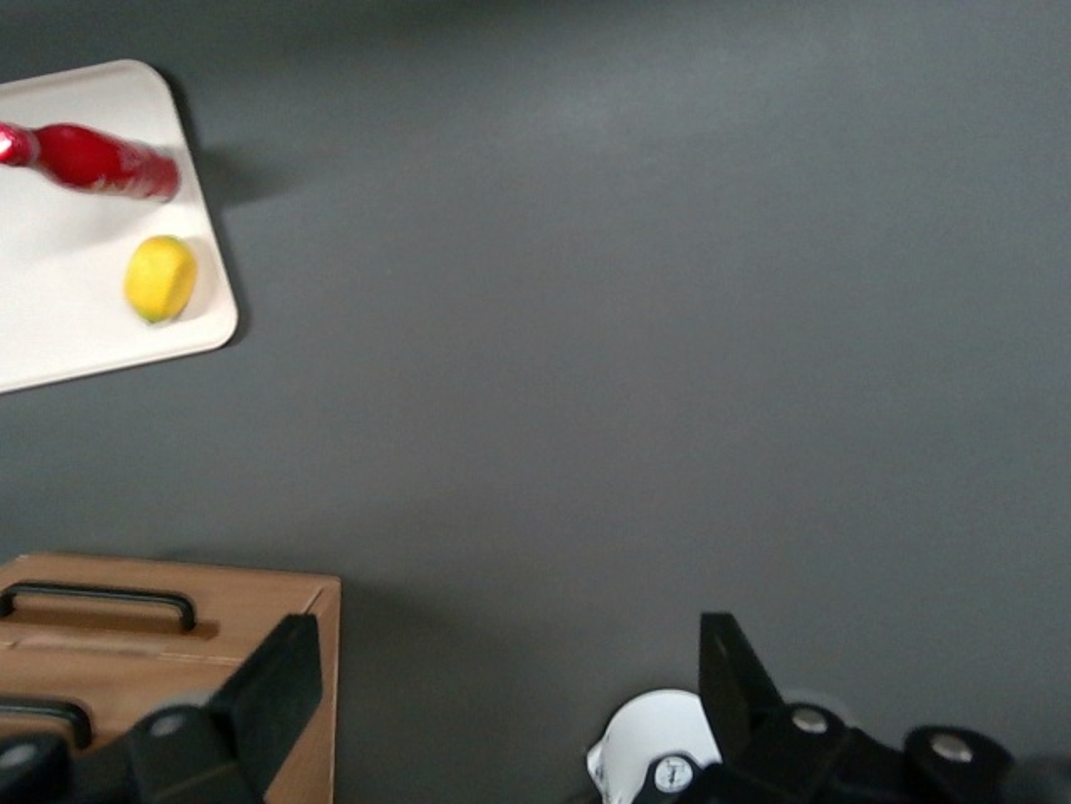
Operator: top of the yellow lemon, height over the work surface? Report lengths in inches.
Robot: 2.3
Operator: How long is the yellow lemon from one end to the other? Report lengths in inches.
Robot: 3.0
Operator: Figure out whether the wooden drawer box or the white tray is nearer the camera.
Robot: wooden drawer box
